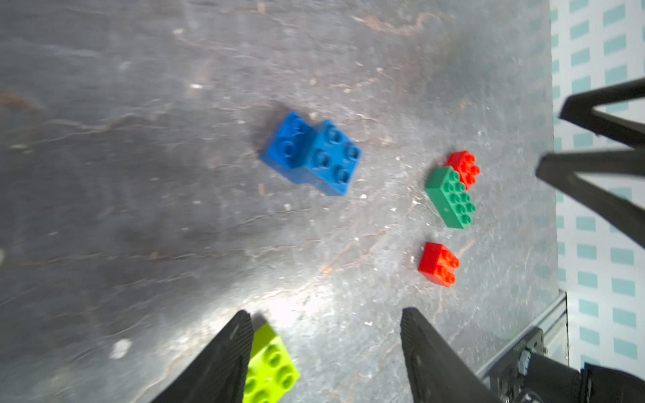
- in-plane offset from the tool axis to the lime brick at pixel (270, 366): left by 30 millimeters / down by 50 millimeters
- forward gripper travel left to the lime brick at pixel (270, 366): 11 millimeters
